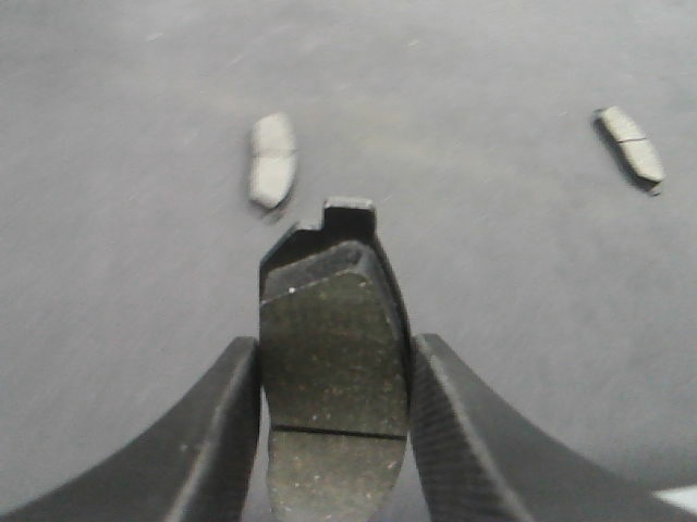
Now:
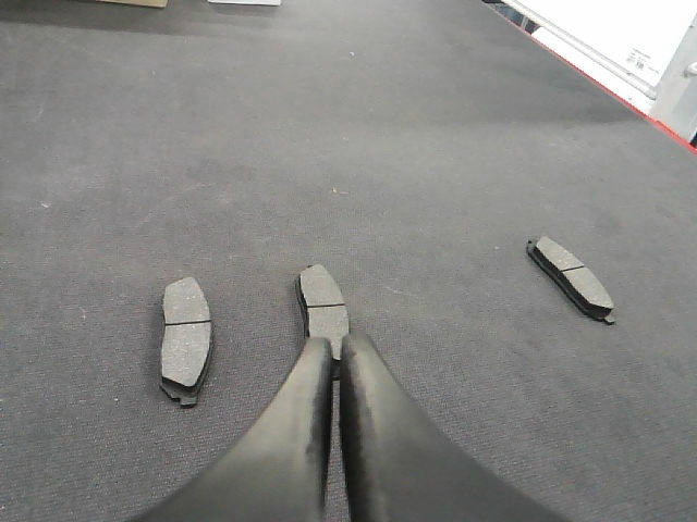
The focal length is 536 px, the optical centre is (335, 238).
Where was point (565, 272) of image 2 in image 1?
[625, 143]
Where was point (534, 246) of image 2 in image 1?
[601, 115]
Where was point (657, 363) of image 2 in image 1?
[689, 235]
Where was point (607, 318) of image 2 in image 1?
[653, 189]
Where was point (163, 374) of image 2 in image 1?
[255, 192]
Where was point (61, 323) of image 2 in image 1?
[173, 142]
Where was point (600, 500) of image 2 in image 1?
[602, 334]
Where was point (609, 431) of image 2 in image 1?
[626, 283]
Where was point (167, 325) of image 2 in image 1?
[257, 154]
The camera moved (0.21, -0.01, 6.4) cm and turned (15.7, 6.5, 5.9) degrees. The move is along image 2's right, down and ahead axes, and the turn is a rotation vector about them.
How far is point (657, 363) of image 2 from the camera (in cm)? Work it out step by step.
Match in image 1: (689, 235)
Lens distortion: small
Corrected for the turn = (689, 235) rotated by (-15.7, -6.5, -5.9) degrees = (621, 348)
Disparity in x = 621 - 657 = -36 px
Pixels from centre = 621 - 335 = 286 px
Depth = (focal length * move right - pixels from centre * move ahead) / disparity = (536 * 0.21 - 286 * 6.4) / (-36) = (112.56 - 1830.4) / (-36) = -1717.84 / (-36) = 47.7 cm
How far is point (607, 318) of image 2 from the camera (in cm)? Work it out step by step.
Match in image 1: (653, 189)
Lens distortion: small
Corrected for the turn = (653, 189) rotated by (-15.7, -6.5, -5.9) degrees = (578, 308)
Disparity in x = 578 - 607 = -29 px
Pixels from centre = 578 - 335 = 243 px
Depth = (focal length * move right - pixels from centre * move ahead) / disparity = (536 * 0.21 - 243 * 6.4) / (-29) = (112.56 - 1555.2) / (-29) = -1442.64 / (-29) = 49.7 cm
